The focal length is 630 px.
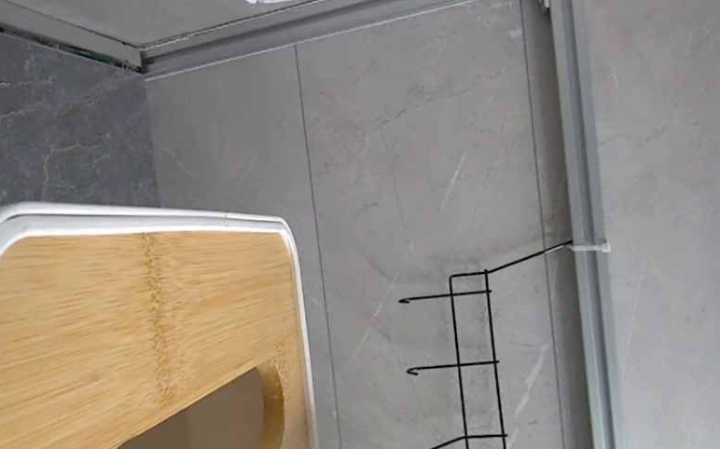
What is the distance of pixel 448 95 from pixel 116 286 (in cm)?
65.3

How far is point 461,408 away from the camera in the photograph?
29.94 inches

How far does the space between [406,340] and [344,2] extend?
0.374 metres

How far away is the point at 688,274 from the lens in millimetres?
716

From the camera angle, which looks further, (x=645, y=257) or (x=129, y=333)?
(x=645, y=257)

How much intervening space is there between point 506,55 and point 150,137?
1.362ft

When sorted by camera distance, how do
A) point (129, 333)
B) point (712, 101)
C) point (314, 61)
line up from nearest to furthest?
point (129, 333) < point (712, 101) < point (314, 61)

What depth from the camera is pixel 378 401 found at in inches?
30.75

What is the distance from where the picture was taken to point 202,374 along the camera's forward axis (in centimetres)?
16.1

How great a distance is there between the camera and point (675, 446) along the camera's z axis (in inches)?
28.59

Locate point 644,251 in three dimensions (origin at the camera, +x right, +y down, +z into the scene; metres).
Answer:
(0.281, 0.028, 0.722)

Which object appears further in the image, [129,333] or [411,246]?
[411,246]

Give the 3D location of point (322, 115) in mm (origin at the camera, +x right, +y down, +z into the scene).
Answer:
(-53, -124, 773)

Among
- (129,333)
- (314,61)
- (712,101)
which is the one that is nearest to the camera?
(129,333)

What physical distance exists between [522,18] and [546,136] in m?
0.121

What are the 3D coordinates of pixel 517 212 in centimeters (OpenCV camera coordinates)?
(16.2, -1.0, 74.1)

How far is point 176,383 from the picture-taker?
147mm

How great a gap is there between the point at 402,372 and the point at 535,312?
16.1 centimetres

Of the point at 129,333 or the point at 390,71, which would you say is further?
the point at 390,71

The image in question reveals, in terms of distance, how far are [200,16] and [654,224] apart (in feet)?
1.713

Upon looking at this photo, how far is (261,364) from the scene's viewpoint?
0.711 feet

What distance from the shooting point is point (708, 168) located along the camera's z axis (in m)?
0.708

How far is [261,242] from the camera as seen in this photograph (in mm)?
212
